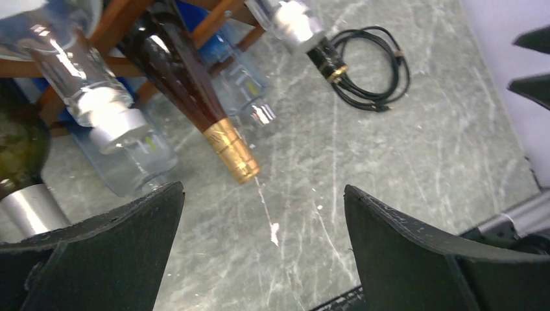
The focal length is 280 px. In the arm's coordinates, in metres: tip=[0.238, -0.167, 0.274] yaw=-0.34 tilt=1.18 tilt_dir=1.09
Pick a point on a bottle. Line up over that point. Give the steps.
Bottle: pixel (31, 207)
Going straight down, the gripper lands at: (209, 216)
Offset right in the picture ~ -0.145 m
Offset up in the picture ~ -0.007 m, ignoring height (the point only appears above the landing spot because of the viewpoint)
Picture right, in the arm's axes = (cos(yaw), sin(yaw)) = (cos(-0.34), sin(-0.34)) = (0.943, -0.333)
Picture up, in the arm's axes = (-sin(yaw), cos(yaw)) = (0.333, 0.943)
Move = offset right * picture right + offset up * picture up = -0.145 * (0.943, -0.333) + (-0.007) * (0.333, 0.943) = (-0.139, 0.042) m
Target = tip + move = (0.238, -0.167) + (-0.139, 0.042) = (0.099, -0.125) m
Distance to move = sqrt((-0.139)**2 + 0.042**2) = 0.145 m
Lined up before moving (within 0.02 m)? 0.145 >= 0.02, so no
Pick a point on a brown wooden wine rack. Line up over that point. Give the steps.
Brown wooden wine rack: pixel (102, 37)
Going straight down, the gripper lands at: (209, 216)
Offset right in the picture ~ -0.109 m
Offset up in the picture ~ 0.119 m
Picture right, in the arm's axes = (cos(yaw), sin(yaw)) = (cos(-0.34), sin(-0.34)) = (0.943, -0.333)
Picture up, in the arm's axes = (-sin(yaw), cos(yaw)) = (0.333, 0.943)
Move = offset right * picture right + offset up * picture up = -0.109 * (0.943, -0.333) + 0.119 * (0.333, 0.943) = (-0.063, 0.149) m
Target = tip + move = (0.238, -0.167) + (-0.063, 0.149) = (0.175, -0.018) m
Distance to move = sqrt((-0.063)**2 + 0.149**2) = 0.162 m
Lined up before moving (within 0.02 m)? 0.162 >= 0.02, so no
